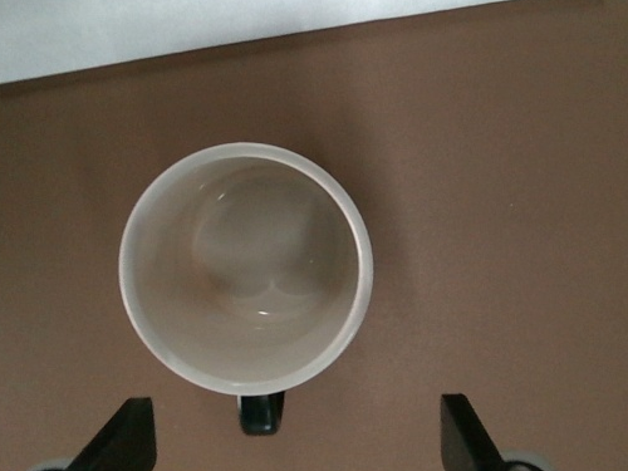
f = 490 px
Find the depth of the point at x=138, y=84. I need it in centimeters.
About 26.0 centimeters.

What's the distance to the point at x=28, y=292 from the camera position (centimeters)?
About 27.2 centimeters.

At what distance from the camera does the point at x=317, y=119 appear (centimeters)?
About 26.1 centimeters.

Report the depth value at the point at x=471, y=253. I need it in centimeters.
About 26.6 centimeters.

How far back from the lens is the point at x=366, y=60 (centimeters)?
About 25.7 centimeters.

